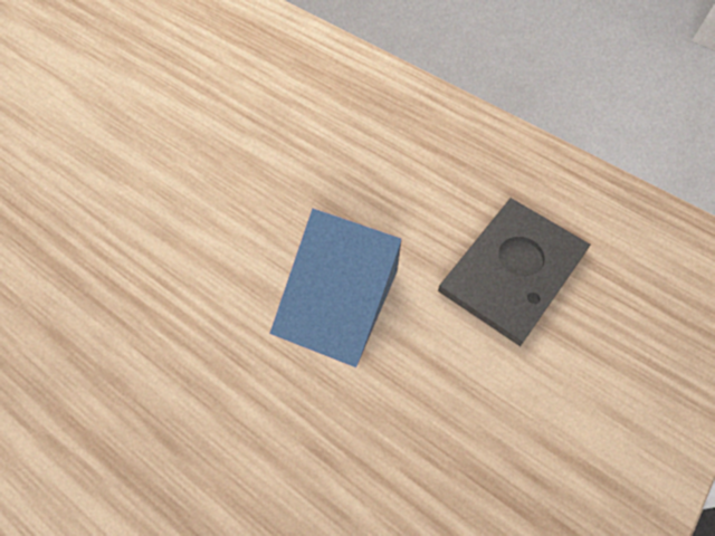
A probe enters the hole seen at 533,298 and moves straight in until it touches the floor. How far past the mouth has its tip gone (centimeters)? about 0.5 centimeters
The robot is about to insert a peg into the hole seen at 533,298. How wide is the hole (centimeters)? about 1.0 centimeters
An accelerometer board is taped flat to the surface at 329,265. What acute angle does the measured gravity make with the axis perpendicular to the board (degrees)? about 30°
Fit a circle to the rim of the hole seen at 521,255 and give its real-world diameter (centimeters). about 3.6 centimeters
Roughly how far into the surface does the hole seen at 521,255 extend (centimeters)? about 0.6 centimeters
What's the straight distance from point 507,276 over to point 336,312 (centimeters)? about 13.4 centimeters
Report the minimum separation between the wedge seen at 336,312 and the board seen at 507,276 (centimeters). about 3.5 centimeters
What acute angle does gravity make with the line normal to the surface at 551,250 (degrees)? about 0°
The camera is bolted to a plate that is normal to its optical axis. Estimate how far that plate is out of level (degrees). about 29°
